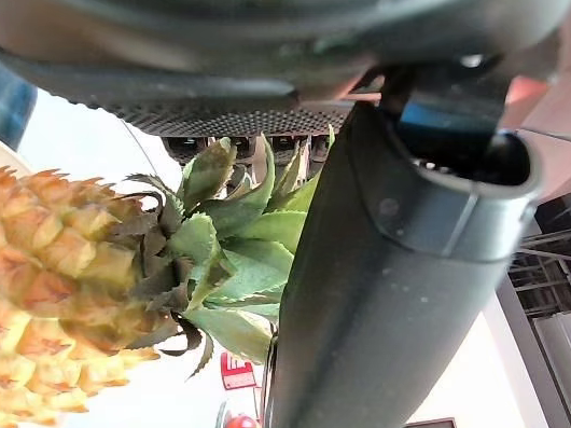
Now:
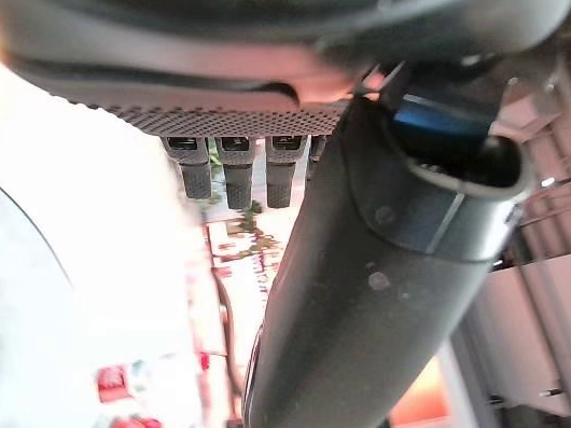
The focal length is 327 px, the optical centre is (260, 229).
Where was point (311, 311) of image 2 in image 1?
on the gripper
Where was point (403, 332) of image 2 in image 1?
on the gripper
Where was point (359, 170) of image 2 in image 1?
on the gripper
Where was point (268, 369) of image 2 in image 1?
on the gripper
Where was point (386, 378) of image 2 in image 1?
on the gripper
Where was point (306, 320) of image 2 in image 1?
on the gripper
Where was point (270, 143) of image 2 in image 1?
on the gripper
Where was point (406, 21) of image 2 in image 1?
on the gripper
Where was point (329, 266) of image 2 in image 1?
on the gripper
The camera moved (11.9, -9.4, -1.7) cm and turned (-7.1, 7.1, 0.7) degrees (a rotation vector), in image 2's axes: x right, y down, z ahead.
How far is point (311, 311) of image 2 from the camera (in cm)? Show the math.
In image 1: it moves with the camera, so can't triangulate
Estimated depth ≈ 6.9 cm
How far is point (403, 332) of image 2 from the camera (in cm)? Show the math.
In image 1: it moves with the camera, so can't triangulate
Estimated depth ≈ 6.4 cm
